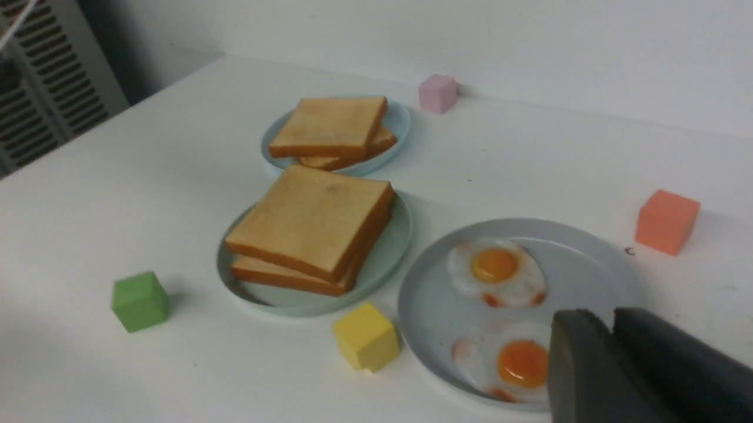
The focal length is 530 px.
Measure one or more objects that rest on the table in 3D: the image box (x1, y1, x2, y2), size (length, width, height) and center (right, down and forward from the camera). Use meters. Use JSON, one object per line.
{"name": "yellow cube", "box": [332, 303, 399, 372], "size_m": [0.040, 0.034, 0.037], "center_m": [-0.007, 0.101, 0.401]}
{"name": "orange cube", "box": [635, 190, 701, 256], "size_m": [0.038, 0.033, 0.036], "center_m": [0.241, 0.012, 0.439]}
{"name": "green plate", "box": [217, 193, 413, 317], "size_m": [0.186, 0.105, 0.016], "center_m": [-0.046, 0.052, 0.490]}

